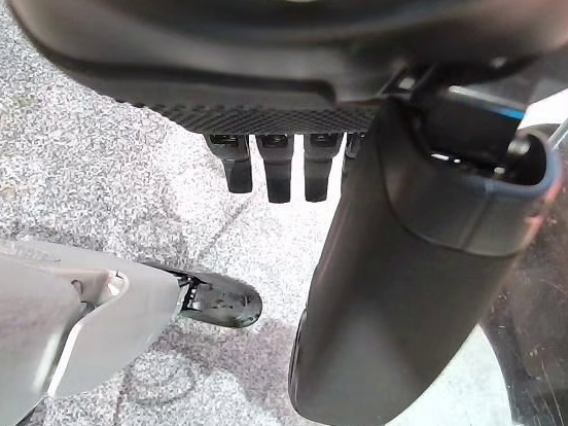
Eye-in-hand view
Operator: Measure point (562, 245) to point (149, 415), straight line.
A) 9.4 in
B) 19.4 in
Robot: B
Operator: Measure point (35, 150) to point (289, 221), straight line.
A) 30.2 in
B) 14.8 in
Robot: B
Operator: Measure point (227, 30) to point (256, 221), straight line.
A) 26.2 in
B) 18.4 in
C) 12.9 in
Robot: B
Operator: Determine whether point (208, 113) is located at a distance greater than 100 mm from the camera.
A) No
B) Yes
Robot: A
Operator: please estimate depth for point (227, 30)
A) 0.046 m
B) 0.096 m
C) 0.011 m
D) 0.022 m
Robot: A
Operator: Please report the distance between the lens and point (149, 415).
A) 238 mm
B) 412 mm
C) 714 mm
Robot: B
